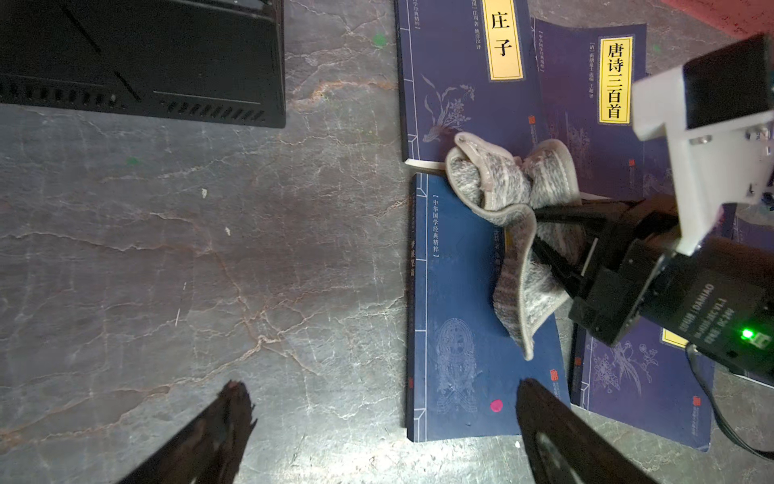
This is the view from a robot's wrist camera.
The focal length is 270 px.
**Is the book @ [460, 313] to the gripper's left or to its right?**
right

**How far must the end effector move forward until its tips are level with the grey cloth @ [502, 188]?**
148 millimeters

**Determine if the grey cloth @ [502, 188] is positioned left of the end effector. (yes/no)**
no

**Looking down the gripper's axis, how far ahead of the tips is the book @ [460, 313]?**
105 millimeters

